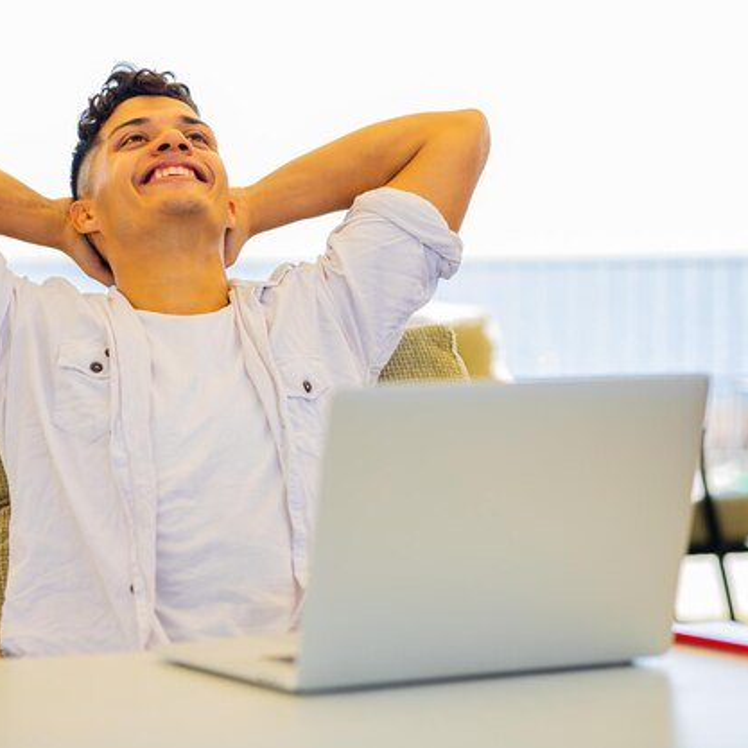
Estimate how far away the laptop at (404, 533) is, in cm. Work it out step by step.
Opposite edges: (165, 650), (673, 629)
Actual size ≈ 34.8 cm
Size in pixels = √((673 - 165)² + (650 - 629)²) = 508 px
Focal length ≈ 1700 px
Distance from the camera = focal length × actual size / size in pixels = 1700 × 34.8 / 508 = 116.5 cm
